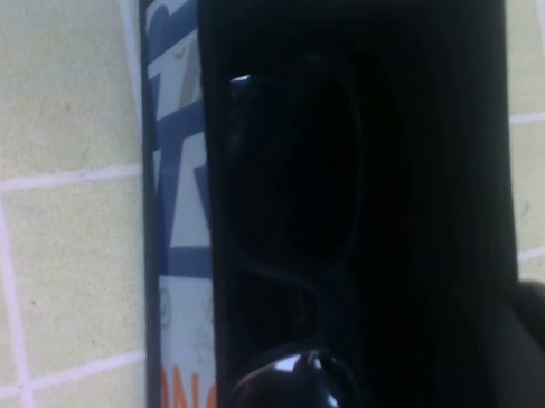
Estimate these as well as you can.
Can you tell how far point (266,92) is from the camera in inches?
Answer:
6.4 inches
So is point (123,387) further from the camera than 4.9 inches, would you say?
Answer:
yes
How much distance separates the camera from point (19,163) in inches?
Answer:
6.5 inches
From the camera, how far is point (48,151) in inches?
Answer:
6.7 inches
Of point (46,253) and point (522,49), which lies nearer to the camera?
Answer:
point (46,253)
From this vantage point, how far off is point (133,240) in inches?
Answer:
7.0 inches
